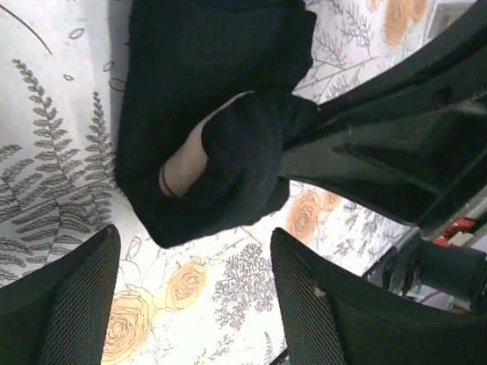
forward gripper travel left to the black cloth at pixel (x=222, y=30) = 0.054 meters.
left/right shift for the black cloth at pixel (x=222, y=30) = Right 0.010 meters.
